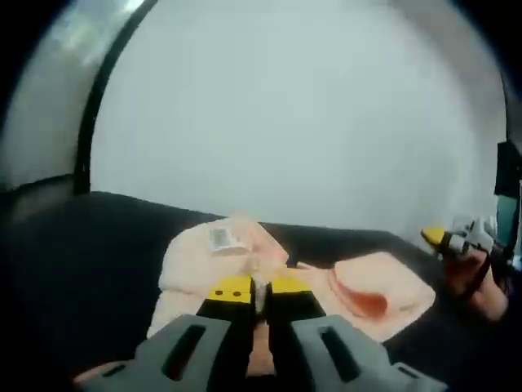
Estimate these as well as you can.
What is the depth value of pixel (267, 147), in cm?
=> Approximately 46.8 cm.
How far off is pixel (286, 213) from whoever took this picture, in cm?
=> The depth is 51.6 cm.
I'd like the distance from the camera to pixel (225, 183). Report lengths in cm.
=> It's roughly 47.9 cm from the lens.
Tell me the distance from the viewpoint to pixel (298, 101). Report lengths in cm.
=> The depth is 44.4 cm.
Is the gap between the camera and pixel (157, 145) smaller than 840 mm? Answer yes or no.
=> Yes.
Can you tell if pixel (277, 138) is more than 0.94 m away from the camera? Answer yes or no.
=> No.
